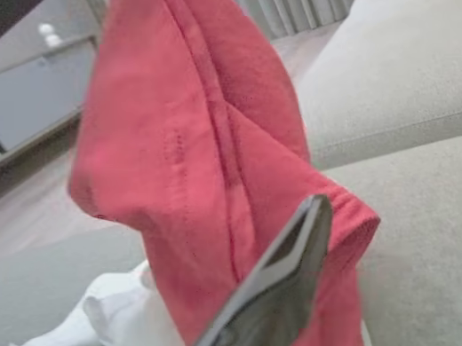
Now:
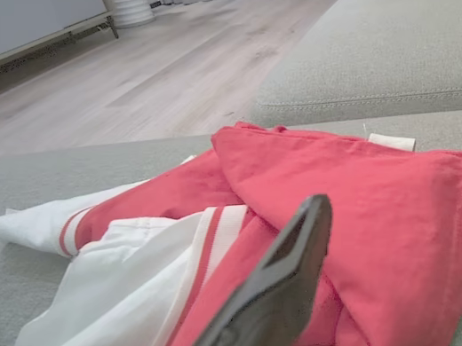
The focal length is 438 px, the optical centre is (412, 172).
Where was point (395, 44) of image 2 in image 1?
[388, 77]
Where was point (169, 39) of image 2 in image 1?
hidden
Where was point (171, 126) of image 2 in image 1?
hidden
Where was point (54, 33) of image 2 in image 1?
[69, 113]
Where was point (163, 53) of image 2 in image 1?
hidden
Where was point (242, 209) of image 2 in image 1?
hidden
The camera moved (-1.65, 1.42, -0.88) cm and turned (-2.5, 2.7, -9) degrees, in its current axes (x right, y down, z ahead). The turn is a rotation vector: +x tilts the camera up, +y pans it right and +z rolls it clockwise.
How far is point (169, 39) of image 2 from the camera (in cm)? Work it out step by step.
Match in image 1: hidden, so can't triangulate
Depth by eye ≈ 245.9 cm
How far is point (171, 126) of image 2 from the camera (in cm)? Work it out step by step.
Match in image 1: hidden, so can't triangulate
Depth by eye ≈ 140.9 cm
